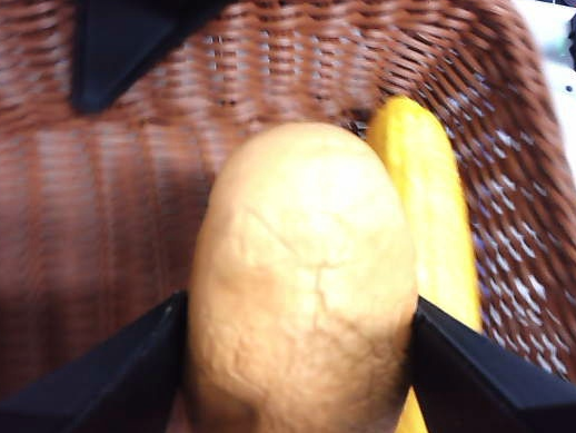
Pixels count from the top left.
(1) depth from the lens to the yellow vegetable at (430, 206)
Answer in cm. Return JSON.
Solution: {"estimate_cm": 19.7}
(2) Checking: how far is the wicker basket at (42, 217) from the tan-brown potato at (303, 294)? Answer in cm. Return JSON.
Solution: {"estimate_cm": 15.3}
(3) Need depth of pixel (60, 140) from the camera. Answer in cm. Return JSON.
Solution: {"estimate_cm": 22.4}
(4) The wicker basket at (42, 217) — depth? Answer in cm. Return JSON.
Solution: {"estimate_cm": 21.0}
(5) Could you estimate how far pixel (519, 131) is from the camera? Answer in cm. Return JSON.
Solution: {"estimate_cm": 20.6}
